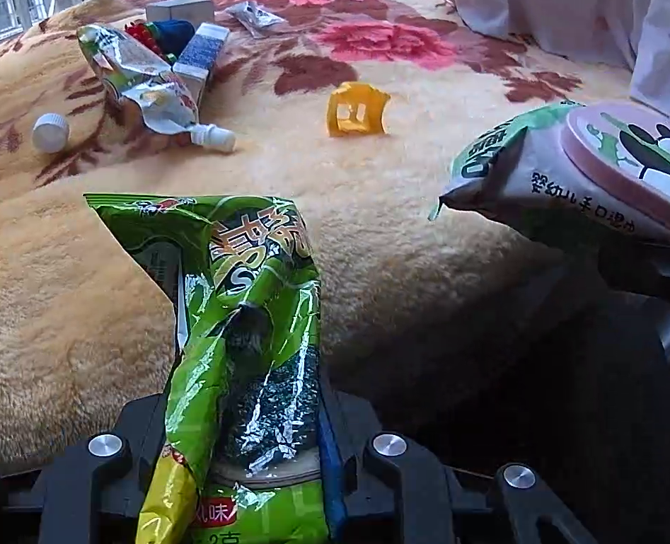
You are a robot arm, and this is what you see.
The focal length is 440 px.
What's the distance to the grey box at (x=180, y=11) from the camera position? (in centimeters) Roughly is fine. about 38 centimeters
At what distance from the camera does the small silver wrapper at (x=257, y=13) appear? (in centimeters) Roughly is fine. about 50 centimeters
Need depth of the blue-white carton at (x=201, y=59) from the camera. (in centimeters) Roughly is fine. about 32 centimeters
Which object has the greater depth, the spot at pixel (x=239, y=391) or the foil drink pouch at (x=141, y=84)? the foil drink pouch at (x=141, y=84)
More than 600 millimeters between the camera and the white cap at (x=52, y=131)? no
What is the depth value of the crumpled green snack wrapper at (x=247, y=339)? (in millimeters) about 95 millimeters
